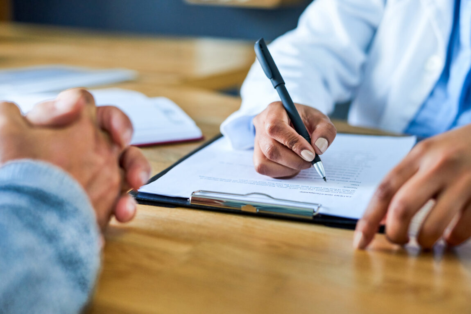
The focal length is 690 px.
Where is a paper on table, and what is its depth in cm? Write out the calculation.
Position in the image: (306, 187)
Endpoints: (139, 190), (408, 151)
Size in pixels = √((408 − 139)² + (190 − 151)²) = 272 px
True size ≈ 26.6 cm
Distance from the camera = focal length × true size ÷ size in pixels = 690 × 26.6 ÷ 272 = 67.5 cm
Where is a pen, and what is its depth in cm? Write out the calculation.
Position in the image: (284, 97)
Endpoints: (257, 41), (325, 181)
Size in pixels = √((325 − 257)² + (181 − 41)²) = 156 px
True size ≈ 16.5 cm
Distance from the camera = focal length × true size ÷ size in pixels = 690 × 16.5 ÷ 156 = 73.0 cm
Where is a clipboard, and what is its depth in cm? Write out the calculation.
Position in the image: (243, 202)
Endpoints: (130, 192), (356, 220)
Size in pixels = √((356 − 130)² + (220 − 192)²) = 228 px
True size ≈ 20.0 cm
Distance from the camera = focal length × true size ÷ size in pixels = 690 × 20.0 ÷ 228 = 60.5 cm
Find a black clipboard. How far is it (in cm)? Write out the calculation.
Position in the image: (186, 202)
Endpoints: (130, 192), (354, 224)
Size in pixels = √((354 − 130)² + (224 − 192)²) = 226 px
True size ≈ 20.3 cm
Distance from the camera = focal length × true size ÷ size in pixels = 690 × 20.3 ÷ 226 = 62.0 cm
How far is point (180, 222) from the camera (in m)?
0.589
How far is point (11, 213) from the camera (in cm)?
47.8
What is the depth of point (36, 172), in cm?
49.3
